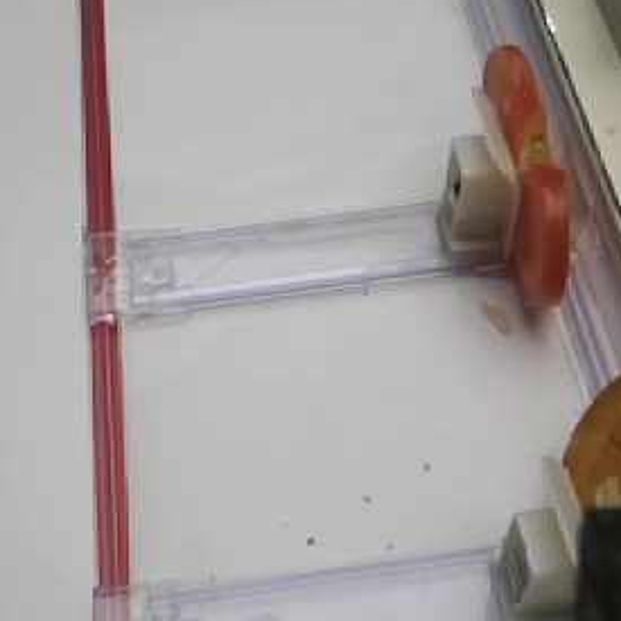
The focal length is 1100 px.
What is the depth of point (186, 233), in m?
0.42
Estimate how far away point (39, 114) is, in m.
0.46
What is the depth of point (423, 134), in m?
0.44
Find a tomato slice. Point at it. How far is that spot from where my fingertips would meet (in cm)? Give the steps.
Where the fingertips would meet: at (282, 589), depth ≈ 12.1 cm
Tomato slice: at (545, 217), depth ≈ 34.5 cm
Forward = object depth - fingertip depth = 34.5 - 12.1 = 22.4 cm
Right of the fingertips ≈ 8.4 cm
Down from the fingertips ≈ -6.4 cm
Total distance = √(forward² + right² + down²) = √(22.4² + 8.4² + (-6.4)²) = 24.8 cm
